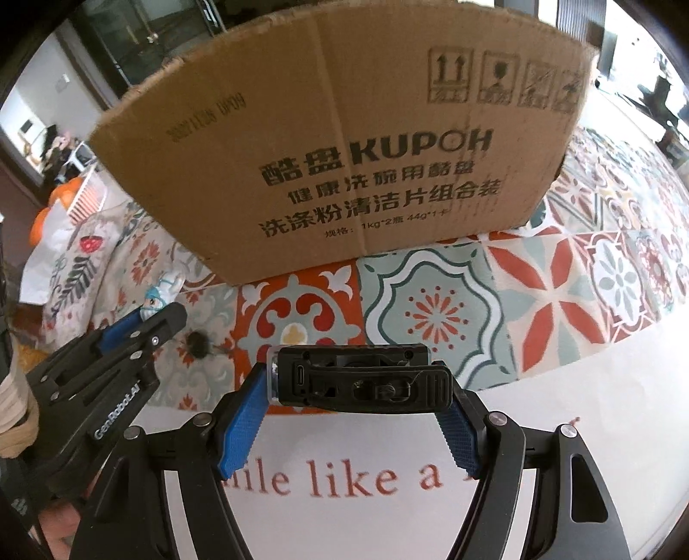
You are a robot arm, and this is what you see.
- Distance from the spot at (500, 217) to the spot at (257, 290) (meters)? Roughly is fine. Answer in JSON.
- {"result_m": 0.18}
- how far away is the spot at (257, 290) from the camera in this shot
In meters, please. Roughly is fine. Answer in JSON.
- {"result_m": 0.19}
- What distance is the spot at (354, 357) from the camera at (meters)? Roughly is fine. Answer in JSON.
- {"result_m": 0.11}
- At what distance from the camera does the spot at (532, 259) appear (meters)? Roughly is fine. Answer in JSON.
- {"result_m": 0.16}
- The spot at (189, 99) and the spot at (500, 217): which one is nearer to the camera? Answer in JSON.
- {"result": "spot at (189, 99)"}
- Determine the distance from the spot at (532, 259) to the spot at (398, 77). In meters, please. Roughly is fine. Answer in JSON.
- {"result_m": 0.16}
- Which lies at a shorter distance from the camera: the spot at (245, 475) or the spot at (398, 77)? Answer in JSON.
- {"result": "spot at (398, 77)"}
- Measure the spot at (189, 99) to the spot at (245, 475), straight line. In meters, please. Roughly is fine. Answer in JSON.
- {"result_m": 0.20}
